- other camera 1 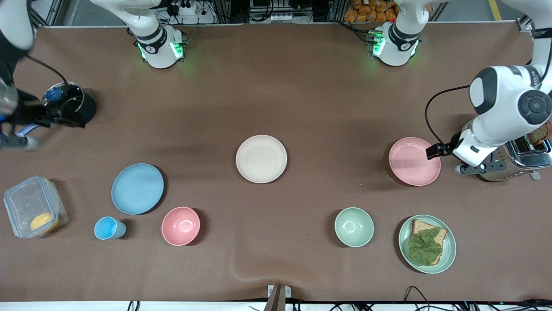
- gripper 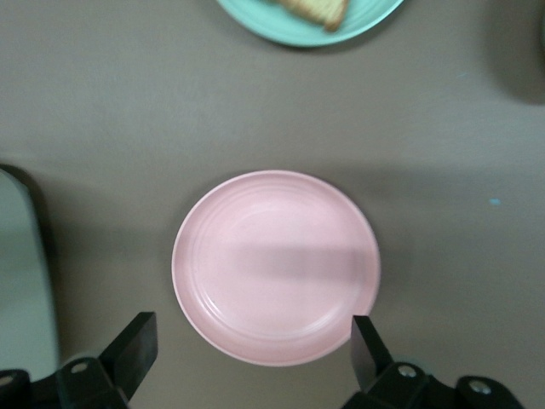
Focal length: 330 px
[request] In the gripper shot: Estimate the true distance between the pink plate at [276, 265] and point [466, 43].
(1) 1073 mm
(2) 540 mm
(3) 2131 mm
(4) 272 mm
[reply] (4)
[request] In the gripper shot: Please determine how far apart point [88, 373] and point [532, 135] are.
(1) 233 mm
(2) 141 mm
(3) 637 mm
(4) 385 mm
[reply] (4)
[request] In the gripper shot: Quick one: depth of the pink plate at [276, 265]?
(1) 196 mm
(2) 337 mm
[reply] (2)
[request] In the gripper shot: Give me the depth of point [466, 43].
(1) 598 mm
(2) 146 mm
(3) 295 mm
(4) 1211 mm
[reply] (3)
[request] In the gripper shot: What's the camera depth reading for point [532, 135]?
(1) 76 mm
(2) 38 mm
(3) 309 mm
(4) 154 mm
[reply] (3)
